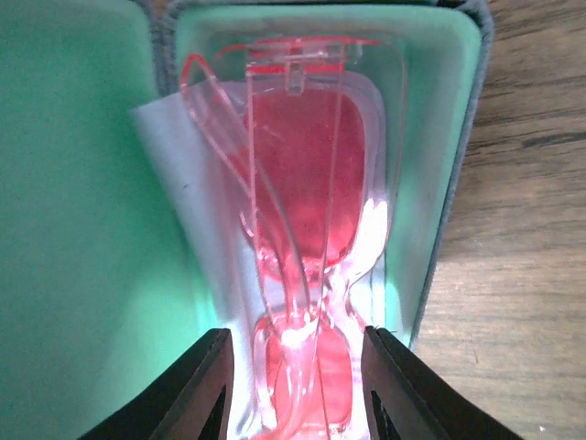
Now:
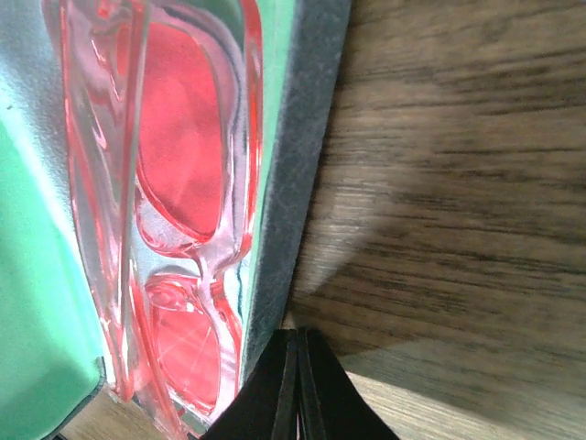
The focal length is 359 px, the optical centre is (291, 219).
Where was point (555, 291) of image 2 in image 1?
[478, 162]
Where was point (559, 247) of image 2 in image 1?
[476, 130]
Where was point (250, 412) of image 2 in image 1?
on the gripper
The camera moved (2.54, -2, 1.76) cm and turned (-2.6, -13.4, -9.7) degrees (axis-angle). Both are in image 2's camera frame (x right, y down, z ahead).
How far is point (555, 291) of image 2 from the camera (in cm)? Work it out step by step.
Match in image 1: (478, 162)
Lens distortion: small
With the camera's turn undone = (478, 162) rotated by (2.6, 13.4, 9.7) degrees = (614, 180)
Parallax in y = 180 - 291 = -111 px
Pixels from centre = 180 - 219 = -39 px
Depth = (focal length * move down - pixels from centre * move ahead) / parallax = (359 * (-2) - (-39) * 1.76) / (-111) = (-718 - (-68.64)) / (-111) = -649.36 / (-111) = 5.9 cm
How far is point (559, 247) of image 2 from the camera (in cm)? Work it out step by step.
Match in image 1: (476, 130)
Lens distortion: small
With the camera's turn undone = (476, 130) rotated by (2.6, 13.4, 9.7) degrees = (620, 142)
Parallax in y = 142 - 247 = -105 px
Pixels from centre = 142 - 219 = -77 px
Depth = (focal length * move down - pixels from centre * move ahead) / parallax = (359 * (-2) - (-77) * 1.76) / (-105) = (-718 - (-135.52)) / (-105) = -582.48 / (-105) = 5.5 cm
